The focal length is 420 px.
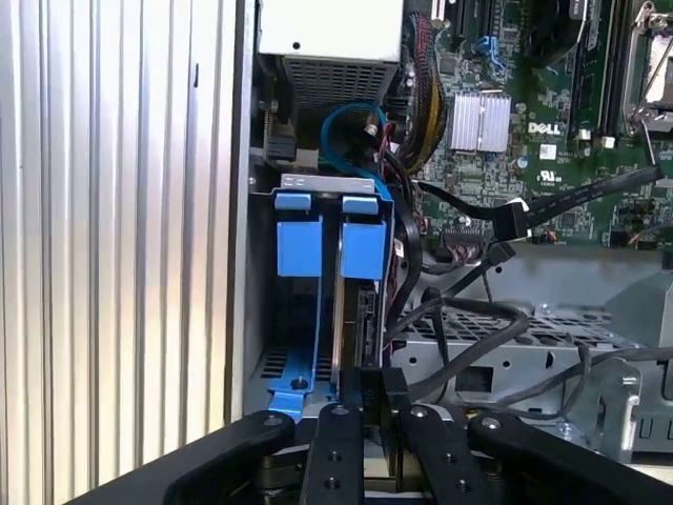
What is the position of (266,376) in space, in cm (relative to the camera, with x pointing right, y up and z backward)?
(-4.3, -7.2, -25.1)

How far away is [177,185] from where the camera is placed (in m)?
0.350

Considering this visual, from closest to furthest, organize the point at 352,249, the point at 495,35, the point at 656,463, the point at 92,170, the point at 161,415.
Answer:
the point at 352,249, the point at 656,463, the point at 495,35, the point at 92,170, the point at 161,415

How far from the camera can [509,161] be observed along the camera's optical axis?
33.1 centimetres

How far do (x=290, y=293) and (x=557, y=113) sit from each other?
25.8 cm

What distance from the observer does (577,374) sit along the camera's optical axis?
248mm

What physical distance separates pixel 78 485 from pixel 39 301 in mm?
171

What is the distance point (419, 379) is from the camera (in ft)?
0.871

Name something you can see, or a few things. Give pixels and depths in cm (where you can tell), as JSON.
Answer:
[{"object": "blue carrier", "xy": [298, 246], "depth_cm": 19.8}, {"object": "black cables", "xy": [462, 202]}]

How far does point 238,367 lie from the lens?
0.635ft

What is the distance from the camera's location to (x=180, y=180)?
35.0 centimetres

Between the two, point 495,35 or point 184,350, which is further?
point 184,350

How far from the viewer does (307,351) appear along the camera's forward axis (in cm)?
29.5

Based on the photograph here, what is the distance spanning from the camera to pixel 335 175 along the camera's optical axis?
0.841ft

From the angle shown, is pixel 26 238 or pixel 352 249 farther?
pixel 26 238

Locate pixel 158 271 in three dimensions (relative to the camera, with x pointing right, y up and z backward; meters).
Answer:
(-0.154, -0.013, -0.357)

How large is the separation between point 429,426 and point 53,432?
39.9 cm

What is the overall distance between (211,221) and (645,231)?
0.360 meters
